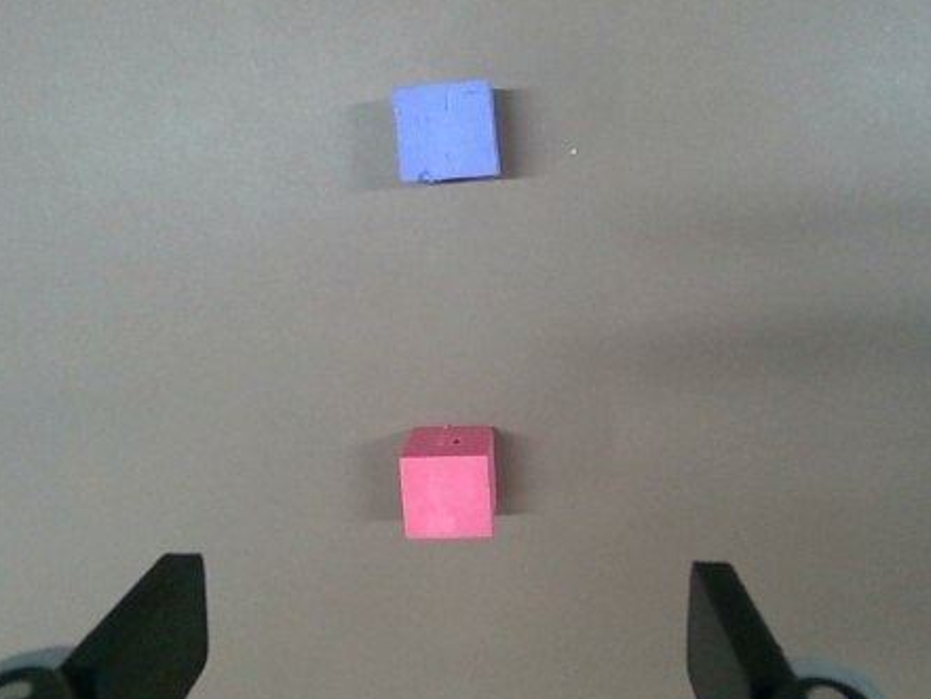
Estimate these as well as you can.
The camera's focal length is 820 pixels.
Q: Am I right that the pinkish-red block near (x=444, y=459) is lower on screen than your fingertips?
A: No
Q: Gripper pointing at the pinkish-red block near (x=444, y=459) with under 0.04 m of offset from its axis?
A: No
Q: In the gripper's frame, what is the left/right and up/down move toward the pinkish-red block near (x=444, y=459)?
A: 0.028 m left; 0.079 m down
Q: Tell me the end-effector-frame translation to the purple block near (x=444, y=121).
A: 0.025 m left; 0.142 m up; 0.362 m forward
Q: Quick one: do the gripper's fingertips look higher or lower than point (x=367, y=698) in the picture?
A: Higher
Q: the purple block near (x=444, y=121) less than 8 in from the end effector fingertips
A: No
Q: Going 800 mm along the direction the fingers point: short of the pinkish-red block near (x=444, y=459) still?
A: No
